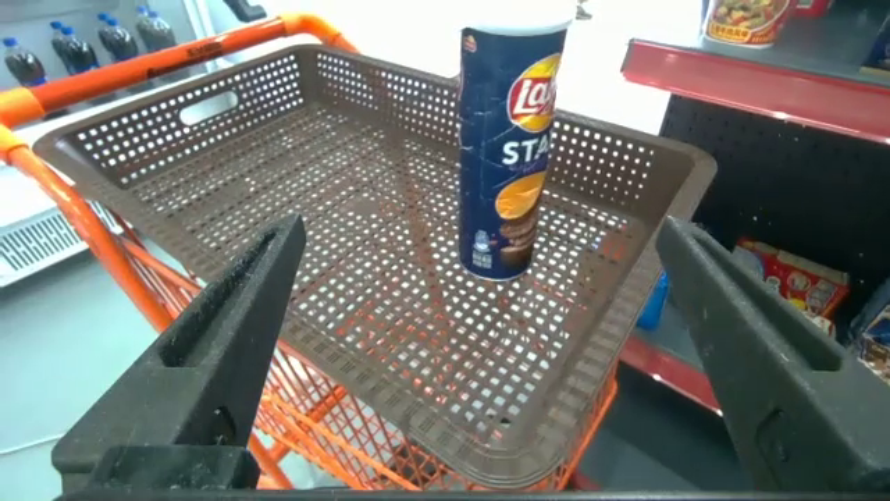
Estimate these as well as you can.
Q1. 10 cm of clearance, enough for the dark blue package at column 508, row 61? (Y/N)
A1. Y

